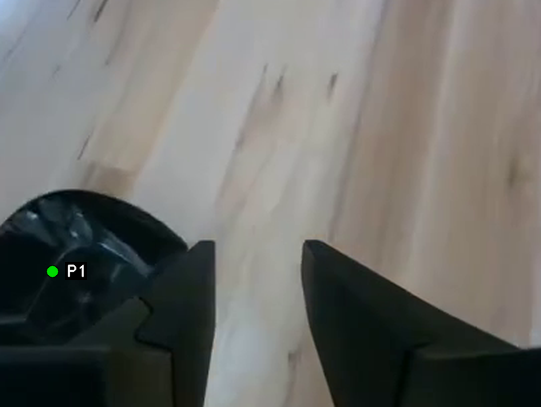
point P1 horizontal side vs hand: left
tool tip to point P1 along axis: 0.076 m
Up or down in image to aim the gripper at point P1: down
